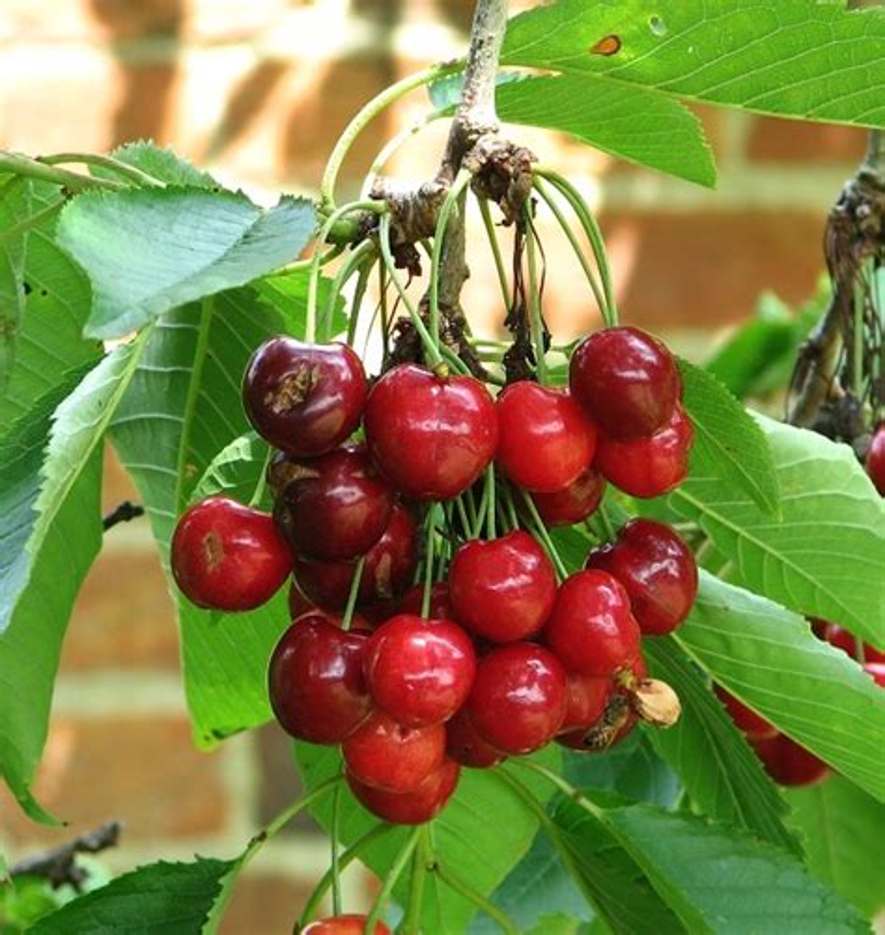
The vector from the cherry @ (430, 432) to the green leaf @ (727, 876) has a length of 0.13 m.
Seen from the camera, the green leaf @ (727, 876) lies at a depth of 0.55 m.
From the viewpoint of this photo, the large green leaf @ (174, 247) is 0.47 m away.
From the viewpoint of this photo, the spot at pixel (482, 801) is 0.60 m away.
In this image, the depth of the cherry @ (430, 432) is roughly 0.48 m.
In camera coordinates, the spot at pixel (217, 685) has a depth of 0.61 m.
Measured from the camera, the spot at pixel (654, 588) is 0.51 m away.
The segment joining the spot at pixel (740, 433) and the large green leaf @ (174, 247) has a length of 0.11 m.
